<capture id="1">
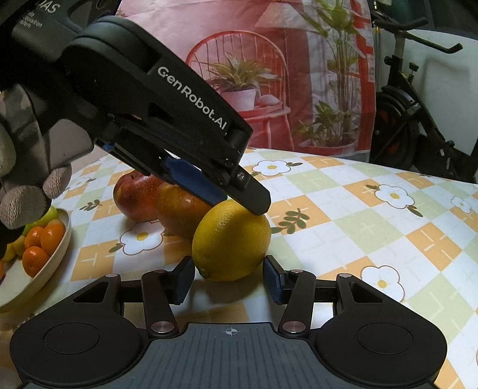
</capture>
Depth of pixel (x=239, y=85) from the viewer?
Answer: Roughly 75.9 centimeters.
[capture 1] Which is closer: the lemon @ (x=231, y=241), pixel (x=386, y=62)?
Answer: The lemon @ (x=231, y=241).
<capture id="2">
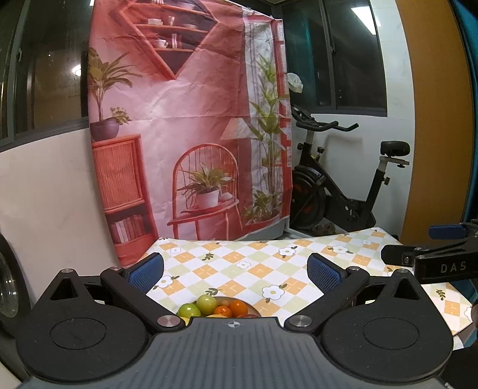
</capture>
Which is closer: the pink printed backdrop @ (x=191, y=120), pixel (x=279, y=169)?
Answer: The pink printed backdrop @ (x=191, y=120).
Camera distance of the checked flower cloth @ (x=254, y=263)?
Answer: Roughly 64.5 centimeters.
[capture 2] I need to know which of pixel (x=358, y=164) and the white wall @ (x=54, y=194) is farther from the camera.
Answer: Pixel (x=358, y=164).
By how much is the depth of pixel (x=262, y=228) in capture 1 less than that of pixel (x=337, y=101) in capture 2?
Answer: 145.6 centimeters.
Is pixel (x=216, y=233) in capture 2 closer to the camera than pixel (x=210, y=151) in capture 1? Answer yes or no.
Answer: No.
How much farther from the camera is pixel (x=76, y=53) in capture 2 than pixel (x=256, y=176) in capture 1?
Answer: 49.2 centimeters.
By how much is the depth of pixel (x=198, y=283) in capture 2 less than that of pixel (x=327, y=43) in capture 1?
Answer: 12.2 centimeters.
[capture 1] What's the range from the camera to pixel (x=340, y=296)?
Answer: Roughly 7.1 centimeters.
